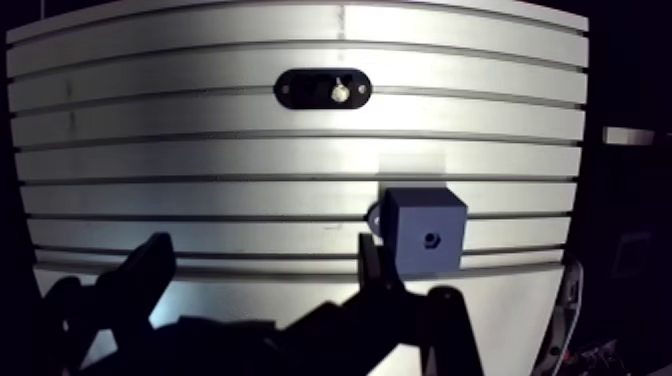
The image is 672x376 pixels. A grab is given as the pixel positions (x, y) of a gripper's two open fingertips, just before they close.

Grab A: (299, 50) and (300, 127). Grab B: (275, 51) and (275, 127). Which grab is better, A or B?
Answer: A

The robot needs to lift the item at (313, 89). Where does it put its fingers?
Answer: [[322, 63], [322, 117]]

